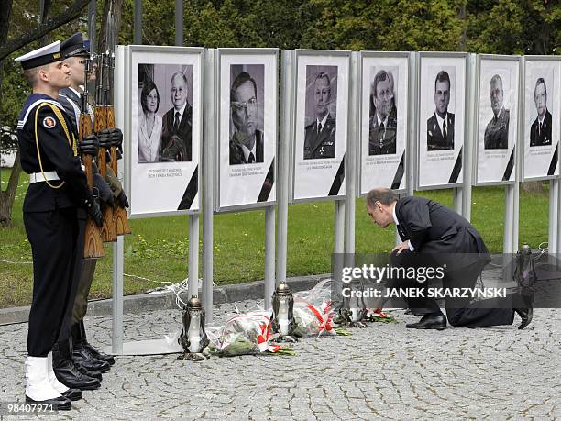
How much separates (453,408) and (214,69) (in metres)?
3.53

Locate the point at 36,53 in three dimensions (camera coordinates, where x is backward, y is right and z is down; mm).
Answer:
(-7531, -1452, -932)

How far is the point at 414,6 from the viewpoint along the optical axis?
101 feet

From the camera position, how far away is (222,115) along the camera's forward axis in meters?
9.83

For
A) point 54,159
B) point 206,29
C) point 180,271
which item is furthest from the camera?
point 206,29

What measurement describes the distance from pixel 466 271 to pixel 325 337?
4.59ft

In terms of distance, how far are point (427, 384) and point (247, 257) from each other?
600 centimetres

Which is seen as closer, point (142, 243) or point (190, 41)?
point (142, 243)

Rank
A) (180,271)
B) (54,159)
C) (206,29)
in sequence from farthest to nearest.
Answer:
(206,29) → (180,271) → (54,159)

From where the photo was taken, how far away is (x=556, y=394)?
25.6ft

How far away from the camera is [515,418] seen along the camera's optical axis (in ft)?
23.6

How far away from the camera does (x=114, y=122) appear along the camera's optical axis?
8.24 meters

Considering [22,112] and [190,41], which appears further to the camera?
[190,41]

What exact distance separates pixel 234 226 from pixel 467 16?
16.8 m

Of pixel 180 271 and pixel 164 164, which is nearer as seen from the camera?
pixel 164 164

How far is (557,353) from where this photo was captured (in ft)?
30.2

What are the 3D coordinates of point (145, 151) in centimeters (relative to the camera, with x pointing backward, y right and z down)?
(-923, -99, -43)

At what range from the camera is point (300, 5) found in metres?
38.0

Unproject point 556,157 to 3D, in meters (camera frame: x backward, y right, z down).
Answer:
(-13.77, 3.00, -0.58)

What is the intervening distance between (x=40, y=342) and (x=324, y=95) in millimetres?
4114

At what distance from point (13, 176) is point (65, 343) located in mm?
9284

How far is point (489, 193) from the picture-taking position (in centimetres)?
2616

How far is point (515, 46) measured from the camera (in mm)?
31078
